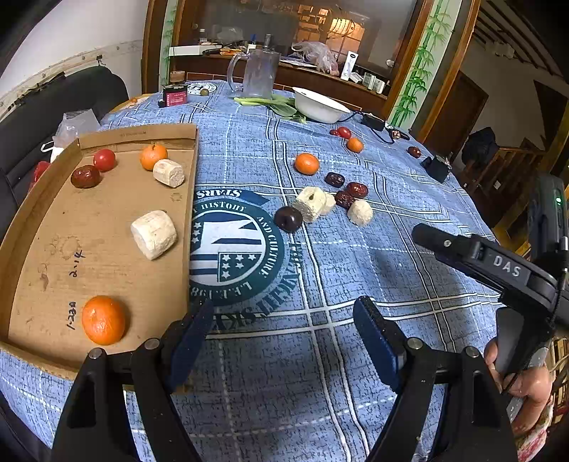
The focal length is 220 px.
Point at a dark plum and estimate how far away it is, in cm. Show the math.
Position in the image: (288, 219)
Edge pixels: (278, 209), (298, 228)
Size in pixels = √((298 - 278)² + (228 - 209)²) = 28 px
Real size ≈ 2.7 cm
Depth = focal length × real size / size in pixels = 220 × 2.7 / 28 = 21.2 cm
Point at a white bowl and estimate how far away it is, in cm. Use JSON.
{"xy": [320, 107], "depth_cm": 41.7}
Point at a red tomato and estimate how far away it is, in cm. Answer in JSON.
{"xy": [104, 159], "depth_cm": 19.3}
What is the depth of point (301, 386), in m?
0.127
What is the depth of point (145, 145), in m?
0.251
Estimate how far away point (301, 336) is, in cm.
15.3
